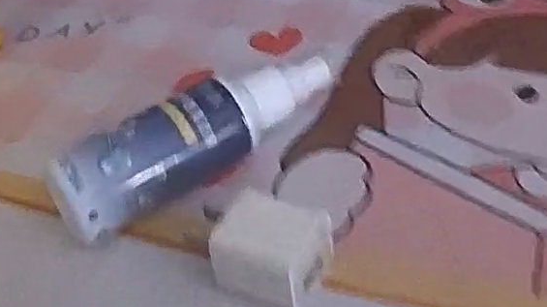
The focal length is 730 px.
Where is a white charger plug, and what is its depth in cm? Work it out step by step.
Pixel: (269, 254)
Edge pixels: (246, 302), (288, 203)
Apparent size = √((288 − 246)² + (302 − 203)²) = 108 px
Real size ≈ 3.4 cm
Depth = focal length × real size ÷ apparent size = 730 × 3.4 ÷ 108 = 23.0 cm
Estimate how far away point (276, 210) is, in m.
0.22
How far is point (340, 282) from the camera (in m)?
0.23
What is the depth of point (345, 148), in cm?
27.9
